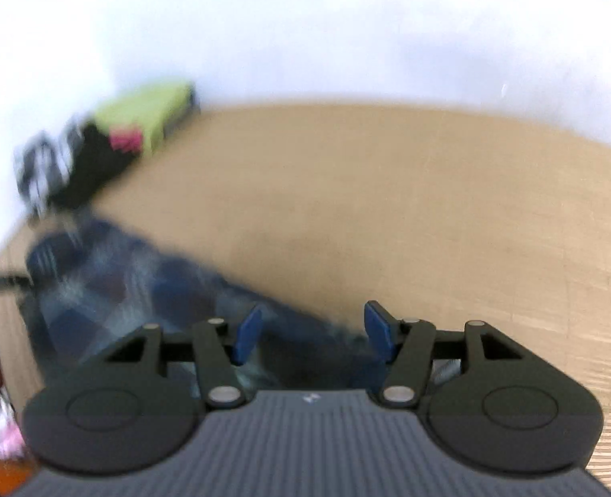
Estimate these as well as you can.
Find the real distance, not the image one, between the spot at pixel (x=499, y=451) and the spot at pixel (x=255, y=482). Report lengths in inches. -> about 1.7 inches
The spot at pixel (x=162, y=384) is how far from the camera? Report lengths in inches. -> about 2.4 inches
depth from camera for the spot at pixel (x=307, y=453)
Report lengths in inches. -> about 1.7 inches
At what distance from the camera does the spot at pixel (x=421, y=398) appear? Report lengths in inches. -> about 2.3 inches
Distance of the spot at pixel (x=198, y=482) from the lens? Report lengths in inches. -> about 1.4 inches
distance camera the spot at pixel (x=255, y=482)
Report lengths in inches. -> about 1.4 inches
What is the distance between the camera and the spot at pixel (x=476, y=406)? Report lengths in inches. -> about 2.0 inches
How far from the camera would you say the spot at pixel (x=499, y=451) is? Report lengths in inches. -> about 1.4 inches
